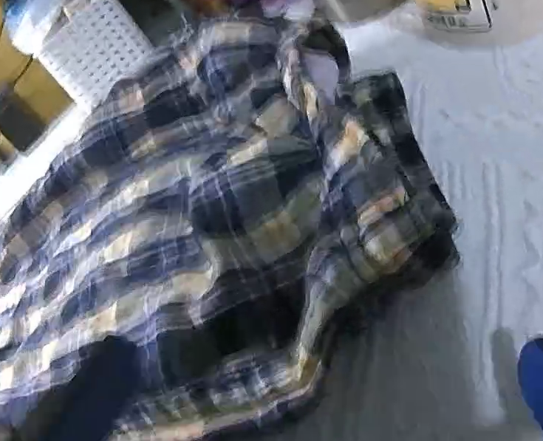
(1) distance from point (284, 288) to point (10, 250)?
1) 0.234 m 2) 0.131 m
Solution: 1
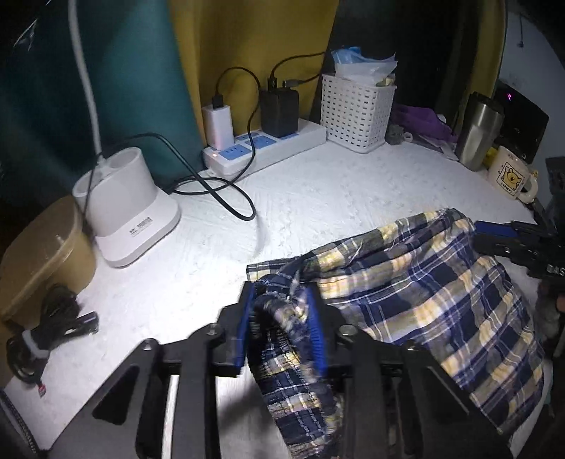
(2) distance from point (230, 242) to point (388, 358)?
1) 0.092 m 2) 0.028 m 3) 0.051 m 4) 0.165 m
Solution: 4
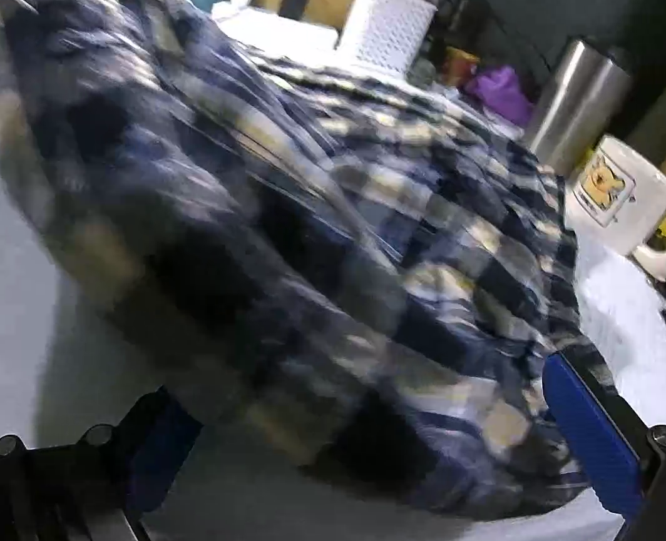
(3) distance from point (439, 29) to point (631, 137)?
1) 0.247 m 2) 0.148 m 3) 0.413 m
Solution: 3
